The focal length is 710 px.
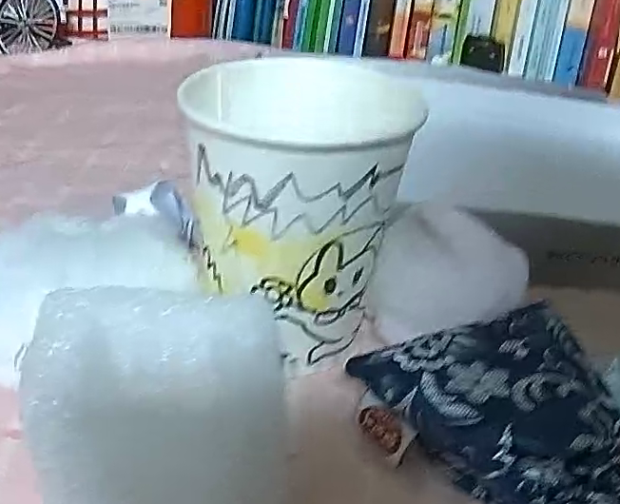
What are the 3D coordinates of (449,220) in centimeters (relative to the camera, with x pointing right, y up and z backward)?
(4.8, 1.1, -24.3)

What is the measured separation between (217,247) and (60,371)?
0.076 metres

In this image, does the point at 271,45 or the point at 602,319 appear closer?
the point at 602,319

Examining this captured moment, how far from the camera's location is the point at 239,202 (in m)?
0.203

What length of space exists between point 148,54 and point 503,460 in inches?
18.93

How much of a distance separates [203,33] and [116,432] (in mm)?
509

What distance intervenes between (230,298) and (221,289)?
5.1cm

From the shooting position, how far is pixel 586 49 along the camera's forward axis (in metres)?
0.623

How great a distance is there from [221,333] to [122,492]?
0.144ft

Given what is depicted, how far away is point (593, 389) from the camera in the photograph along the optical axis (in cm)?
19.6

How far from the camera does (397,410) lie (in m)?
0.194

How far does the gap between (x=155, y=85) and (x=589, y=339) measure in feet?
1.174

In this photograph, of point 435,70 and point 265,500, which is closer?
point 265,500

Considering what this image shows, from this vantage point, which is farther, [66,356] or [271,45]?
[271,45]

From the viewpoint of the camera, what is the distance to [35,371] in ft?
0.502

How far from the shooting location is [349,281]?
222 mm

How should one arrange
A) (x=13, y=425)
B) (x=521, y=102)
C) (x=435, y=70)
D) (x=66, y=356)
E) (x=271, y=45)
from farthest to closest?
(x=271, y=45) → (x=435, y=70) → (x=521, y=102) → (x=13, y=425) → (x=66, y=356)

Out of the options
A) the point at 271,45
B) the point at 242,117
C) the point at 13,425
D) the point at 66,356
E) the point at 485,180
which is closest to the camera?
the point at 66,356

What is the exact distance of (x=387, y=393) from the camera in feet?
0.647

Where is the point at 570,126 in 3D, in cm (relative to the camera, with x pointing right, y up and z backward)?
(18.2, 9.5, -48.3)

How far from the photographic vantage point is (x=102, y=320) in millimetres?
166

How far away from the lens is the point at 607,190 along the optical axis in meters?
0.393

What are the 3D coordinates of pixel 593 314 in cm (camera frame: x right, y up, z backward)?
(11.7, -2.4, -27.8)
